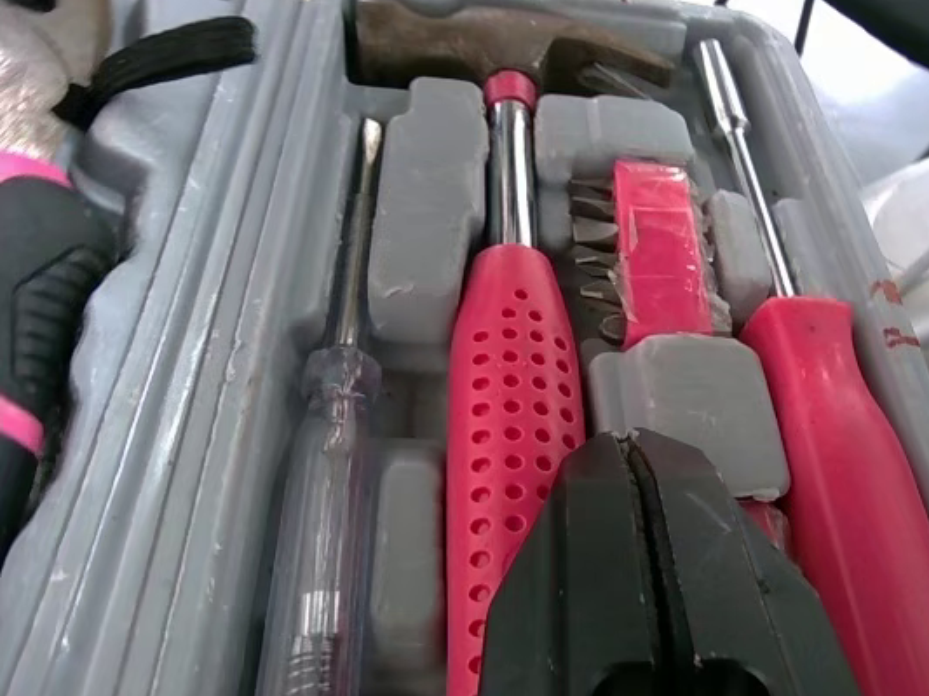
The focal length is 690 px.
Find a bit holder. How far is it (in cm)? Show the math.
Location: (664, 243)
Edge pixels: (576, 263), (705, 242)
Size in pixels = sqrt((705 - 576)**2 + (263 - 242)**2) = 131 px
Actual size ~ 2.5 cm
Distance = focal length * actual size / size in pixels = 690 * 2.5 / 131 = 13.2 cm
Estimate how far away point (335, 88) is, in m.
0.133
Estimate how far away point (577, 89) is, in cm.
15.8
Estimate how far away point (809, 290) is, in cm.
12.9
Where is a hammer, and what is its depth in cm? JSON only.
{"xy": [508, 42], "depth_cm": 15.0}
